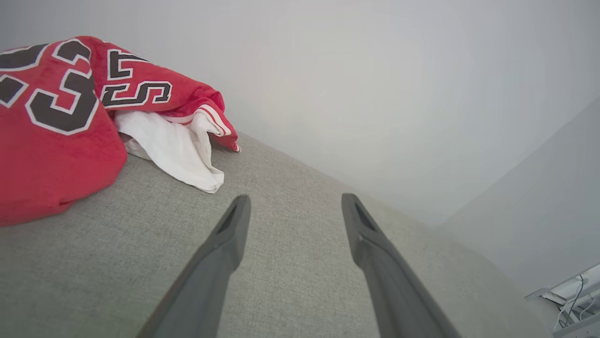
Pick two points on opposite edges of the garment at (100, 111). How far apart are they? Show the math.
True size ~ 12.7 cm
Opposite edges: (81, 37), (117, 174)
Apparent size = sqrt((117 - 81)**2 + (174 - 37)**2) = 142 px
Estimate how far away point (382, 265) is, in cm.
7.1
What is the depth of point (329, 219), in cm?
33.2
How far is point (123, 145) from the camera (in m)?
0.237
